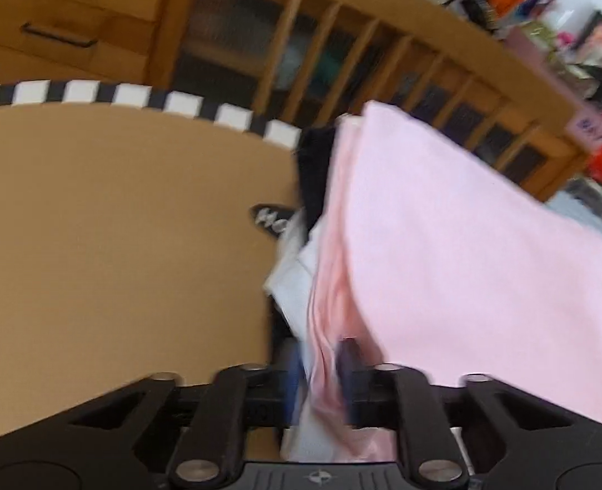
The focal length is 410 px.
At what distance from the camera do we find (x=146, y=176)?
28.6 cm

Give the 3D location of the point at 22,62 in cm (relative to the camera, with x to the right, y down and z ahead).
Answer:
(-56.7, -36.7, 64.3)

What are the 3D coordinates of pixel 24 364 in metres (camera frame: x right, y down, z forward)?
(-0.147, 0.062, 0.178)

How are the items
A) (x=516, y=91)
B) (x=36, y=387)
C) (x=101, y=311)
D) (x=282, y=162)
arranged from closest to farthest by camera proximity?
1. (x=36, y=387)
2. (x=101, y=311)
3. (x=282, y=162)
4. (x=516, y=91)

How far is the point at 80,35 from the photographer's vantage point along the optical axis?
0.607m

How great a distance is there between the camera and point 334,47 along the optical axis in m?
0.575

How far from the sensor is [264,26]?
0.623 meters

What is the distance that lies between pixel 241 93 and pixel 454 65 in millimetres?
382

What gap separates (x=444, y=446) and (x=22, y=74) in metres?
0.936

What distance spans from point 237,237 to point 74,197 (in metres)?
0.118

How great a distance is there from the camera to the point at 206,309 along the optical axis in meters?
0.240

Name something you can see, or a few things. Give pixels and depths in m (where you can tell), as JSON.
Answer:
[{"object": "pink garment", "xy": [472, 274]}, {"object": "table", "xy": [66, 252], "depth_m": 0.226}]

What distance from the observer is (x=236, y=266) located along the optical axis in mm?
267

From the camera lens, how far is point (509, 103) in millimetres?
557

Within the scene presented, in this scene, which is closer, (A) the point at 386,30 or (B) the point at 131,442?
(B) the point at 131,442

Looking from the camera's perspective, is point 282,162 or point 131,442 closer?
point 131,442

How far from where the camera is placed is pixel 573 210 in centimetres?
79.6

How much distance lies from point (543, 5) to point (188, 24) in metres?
0.657
